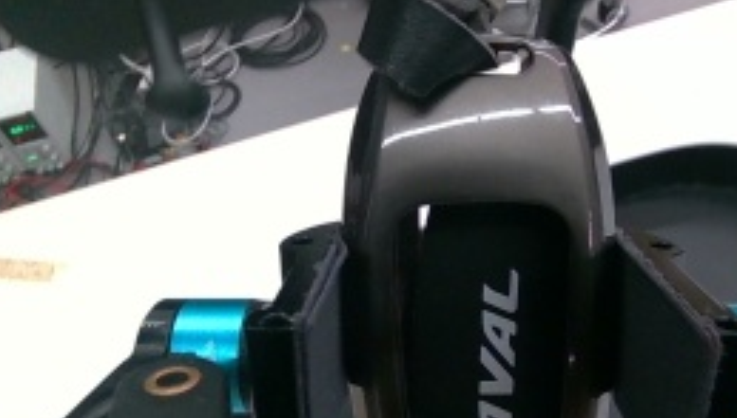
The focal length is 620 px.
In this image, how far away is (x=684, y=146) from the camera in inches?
10.81

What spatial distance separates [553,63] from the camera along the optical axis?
0.085m

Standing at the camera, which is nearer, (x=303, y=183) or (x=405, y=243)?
(x=405, y=243)

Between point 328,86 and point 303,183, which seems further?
point 328,86

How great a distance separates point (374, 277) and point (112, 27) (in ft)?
0.246

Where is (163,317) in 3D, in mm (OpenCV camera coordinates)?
(-27, 14, 83)

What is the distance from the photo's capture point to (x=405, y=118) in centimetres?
8.2

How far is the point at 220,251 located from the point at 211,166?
0.217 feet

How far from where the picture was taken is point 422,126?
8.0cm

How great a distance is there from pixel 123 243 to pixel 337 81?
1.142m

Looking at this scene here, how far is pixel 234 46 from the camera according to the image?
152.9 cm

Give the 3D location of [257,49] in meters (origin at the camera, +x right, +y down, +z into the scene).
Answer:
(-0.260, -0.378, 1.519)

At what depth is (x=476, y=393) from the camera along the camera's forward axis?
0.082 meters

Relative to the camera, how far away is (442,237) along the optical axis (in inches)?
3.12

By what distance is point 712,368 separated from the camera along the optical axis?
2.42 inches

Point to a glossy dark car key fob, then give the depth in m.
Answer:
(476, 331), 0.080 m

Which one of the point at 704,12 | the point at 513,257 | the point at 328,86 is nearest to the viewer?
the point at 513,257
